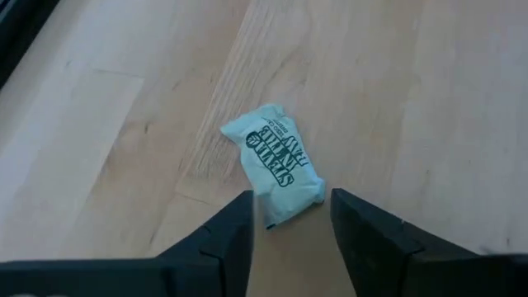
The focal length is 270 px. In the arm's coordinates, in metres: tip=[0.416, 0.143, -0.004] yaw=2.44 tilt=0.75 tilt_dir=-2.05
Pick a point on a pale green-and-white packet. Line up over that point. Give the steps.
Pale green-and-white packet: at (276, 165)
Going straight down, the gripper lands at: (291, 198)
Error right in the picture: about -0.005 m
Error up in the picture: about 0.013 m
Picture right, in the arm's axes = (cos(yaw), sin(yaw)) = (cos(2.44), sin(2.44)) = (-0.764, 0.645)
Picture up, in the arm's axes = (-sin(yaw), cos(yaw)) = (-0.645, -0.764)
Move = error right * picture right + error up * picture up = -0.005 * (-0.764, 0.645) + 0.013 * (-0.645, -0.764) = (-0.005, -0.013) m
Goal = tip + move = (0.416, 0.143) + (-0.005, -0.013) = (0.411, 0.130) m
Length of the move = sqrt((-0.005)^2 + (-0.013)^2) = 0.014 m
Lined up before moving (within 0.02 m)? 0.014 < 0.02, so yes
